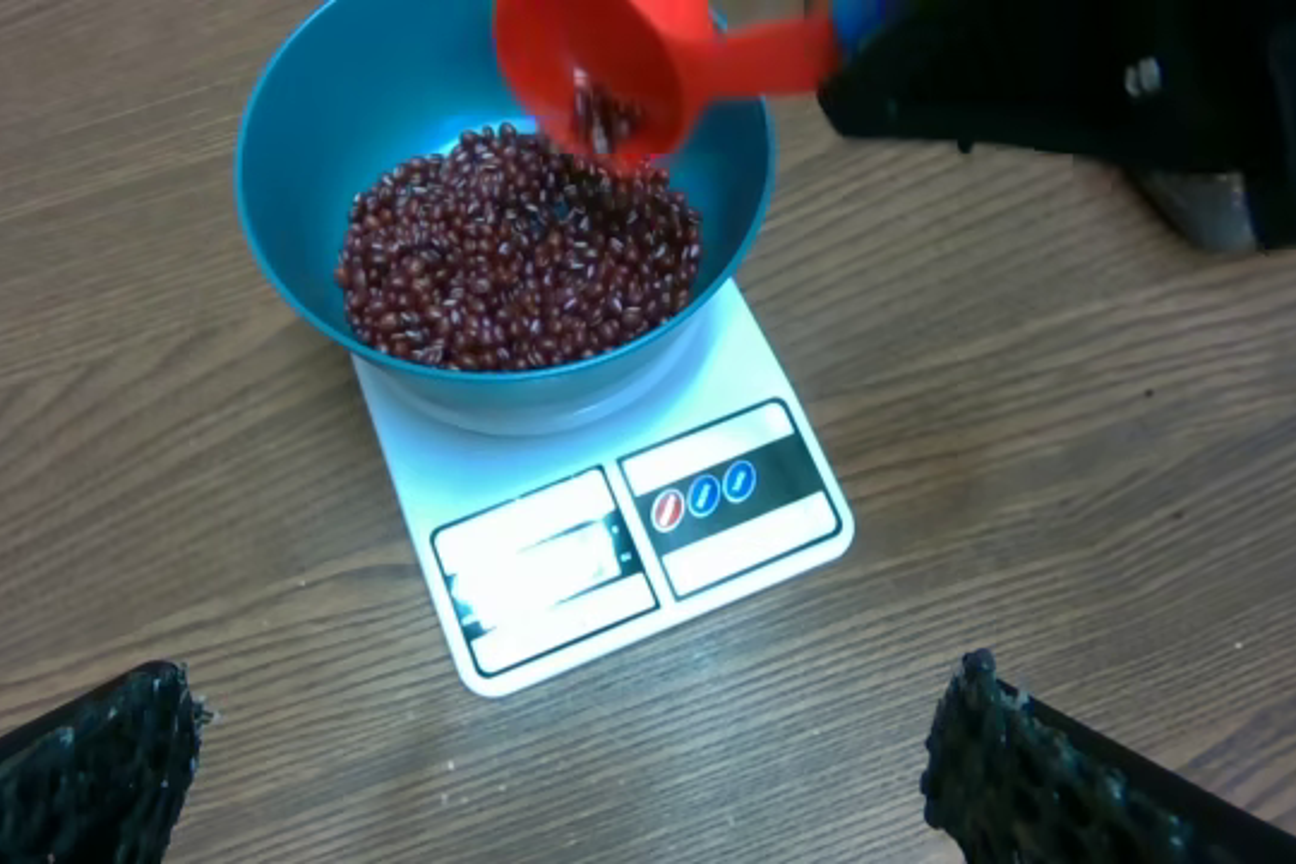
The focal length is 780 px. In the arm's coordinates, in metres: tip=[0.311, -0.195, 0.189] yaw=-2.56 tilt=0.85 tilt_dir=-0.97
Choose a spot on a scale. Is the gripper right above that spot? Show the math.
Scale: at (632, 541)
Spot straight below the gripper: (579, 739)
Error right in the image ≈ 0.019 m
Error up in the image ≈ 0.067 m
Image right, in the arm's axes = (cos(yaw), sin(yaw)) = (cos(-2.56), sin(-2.56)) = (-0.836, -0.549)
Image up, in the arm's axes = (-sin(yaw), cos(yaw)) = (0.549, -0.836)
Move = error right · image right + error up · image up = 0.019 · (-0.836, -0.549) + 0.067 · (0.549, -0.836) = (0.021, -0.066) m
New position = tip + move = (0.311, -0.195) + (0.021, -0.066) = (0.332, -0.261) m
Length of the move = √(0.021² + (-0.066)²) = 0.069 m
Lined up (within 0.02 m)? 0.069 ≥ 0.02, so no
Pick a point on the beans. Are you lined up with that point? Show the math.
Beans: at (514, 253)
Spot straight below the gripper: (579, 739)
Error right in the image ≈ -0.025 m
Error up in the image ≈ 0.165 m
Image right, in the arm's axes = (cos(yaw), sin(yaw)) = (cos(-2.56), sin(-2.56)) = (-0.836, -0.549)
Image up, in the arm's axes = (-sin(yaw), cos(yaw)) = (0.549, -0.836)
Move = error right · image right + error up · image up = -0.025 · (-0.836, -0.549) + 0.165 · (0.549, -0.836) = (0.111, -0.124) m
New position = tip + move = (0.311, -0.195) + (0.111, -0.124) = (0.422, -0.319) m
Length of the move = √(0.111² + (-0.124)²) = 0.166 m
Lined up (within 0.02 m)? 0.166 ≥ 0.02, so no
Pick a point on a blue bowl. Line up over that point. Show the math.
Blue bowl: at (298, 145)
Spot straight below the gripper: (579, 739)
Error right in the image ≈ -0.098 m
Error up in the image ≈ 0.188 m
Image right, in the arm's axes = (cos(yaw), sin(yaw)) = (cos(-2.56), sin(-2.56)) = (-0.836, -0.549)
Image up, in the arm's axes = (-sin(yaw), cos(yaw)) = (0.549, -0.836)
Move = error right · image right + error up · image up = -0.098 · (-0.836, -0.549) + 0.188 · (0.549, -0.836) = (0.185, -0.103) m
New position = tip + move = (0.311, -0.195) + (0.185, -0.103) = (0.496, -0.298) m
Length of the move = √(0.185² + (-0.103)²) = 0.212 m
Already lined up (within 0.02 m)? 0.212 ≥ 0.02, so no
